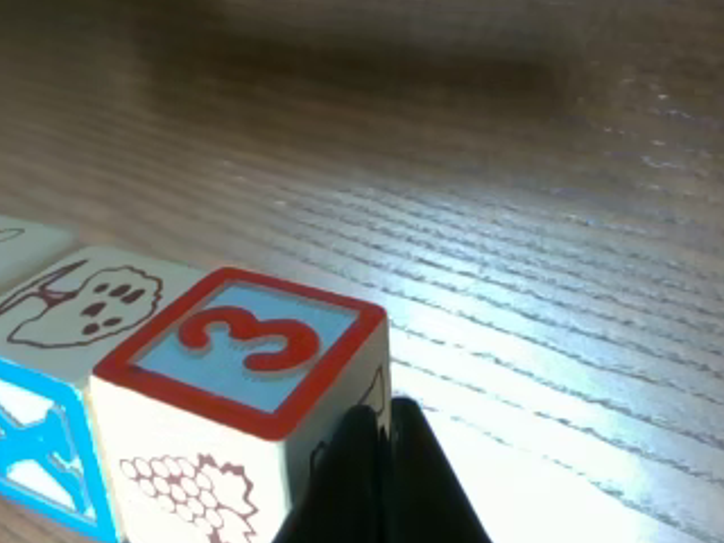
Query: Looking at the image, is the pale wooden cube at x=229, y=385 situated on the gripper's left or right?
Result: left
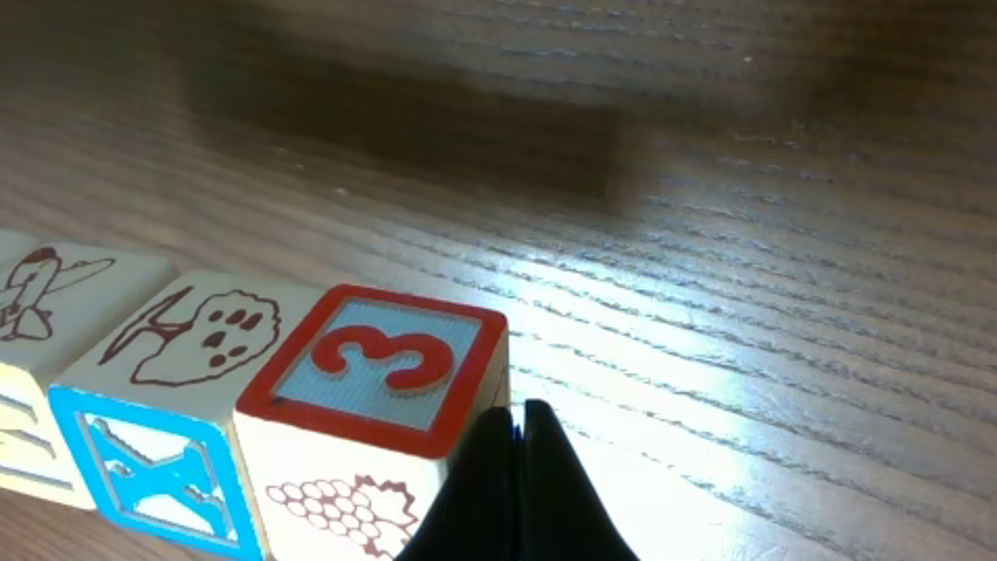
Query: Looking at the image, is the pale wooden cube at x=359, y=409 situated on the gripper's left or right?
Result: left
